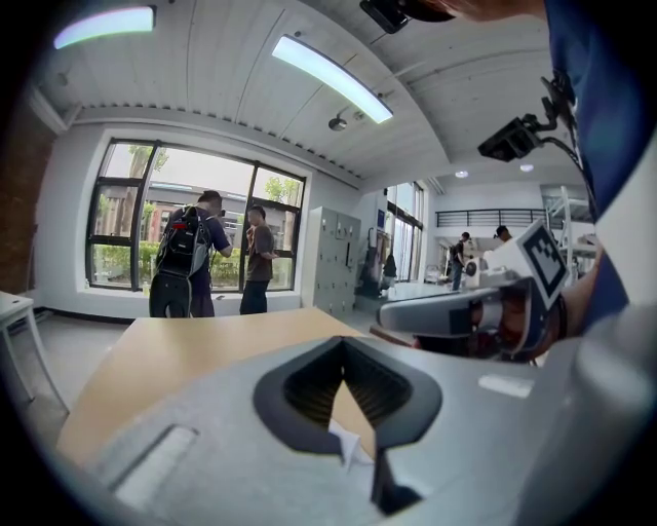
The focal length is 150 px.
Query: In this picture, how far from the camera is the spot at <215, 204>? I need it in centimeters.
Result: It's roughly 97.4 centimeters from the lens.
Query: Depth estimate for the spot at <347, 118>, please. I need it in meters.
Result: That's 1.509 meters.
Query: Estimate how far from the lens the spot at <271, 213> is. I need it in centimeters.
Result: 243.9 centimeters from the camera.
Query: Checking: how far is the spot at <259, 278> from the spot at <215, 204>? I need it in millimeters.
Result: About 782 millimeters apart.
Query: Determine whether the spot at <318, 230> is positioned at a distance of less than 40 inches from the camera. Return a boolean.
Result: false
